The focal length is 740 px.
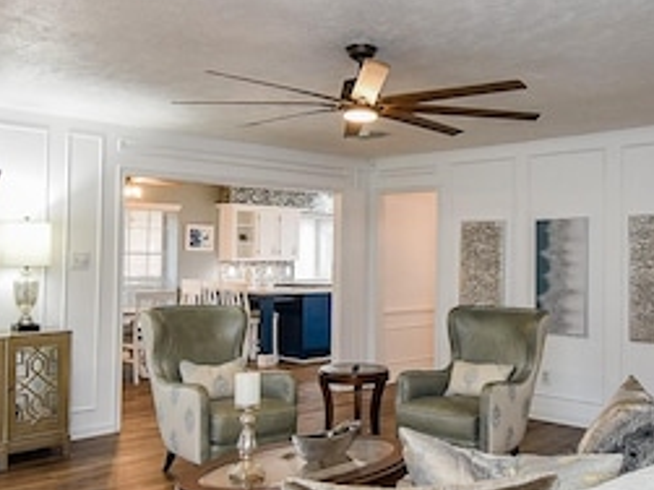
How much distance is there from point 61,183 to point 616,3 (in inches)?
160

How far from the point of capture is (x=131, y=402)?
6.92 m

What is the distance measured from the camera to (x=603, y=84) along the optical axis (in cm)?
415

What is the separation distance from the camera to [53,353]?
510 cm

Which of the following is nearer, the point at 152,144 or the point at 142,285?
the point at 152,144

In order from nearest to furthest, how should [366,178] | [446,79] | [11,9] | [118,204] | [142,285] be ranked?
[11,9] → [446,79] → [118,204] → [366,178] → [142,285]

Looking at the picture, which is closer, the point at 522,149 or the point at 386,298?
the point at 522,149

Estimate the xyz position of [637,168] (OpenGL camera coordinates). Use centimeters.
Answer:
(242, 60, -553)

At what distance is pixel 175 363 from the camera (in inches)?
183

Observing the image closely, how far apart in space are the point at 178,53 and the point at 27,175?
2173mm

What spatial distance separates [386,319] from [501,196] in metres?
1.91

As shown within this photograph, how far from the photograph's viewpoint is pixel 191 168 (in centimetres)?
609

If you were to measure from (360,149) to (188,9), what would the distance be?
394 cm

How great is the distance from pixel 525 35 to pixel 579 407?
3624mm

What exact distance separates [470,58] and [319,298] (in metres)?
6.26

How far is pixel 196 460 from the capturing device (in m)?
4.21

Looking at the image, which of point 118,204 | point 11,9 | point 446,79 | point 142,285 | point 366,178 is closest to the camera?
point 11,9

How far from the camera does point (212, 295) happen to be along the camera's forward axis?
980 centimetres

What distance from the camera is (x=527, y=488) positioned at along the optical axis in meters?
1.42

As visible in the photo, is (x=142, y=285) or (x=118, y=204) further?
(x=142, y=285)

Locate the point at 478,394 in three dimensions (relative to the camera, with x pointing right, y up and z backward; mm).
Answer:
(976, -952, -4630)

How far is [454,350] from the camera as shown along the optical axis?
202 inches

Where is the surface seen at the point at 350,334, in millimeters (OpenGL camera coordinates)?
(268, -912, -7506)
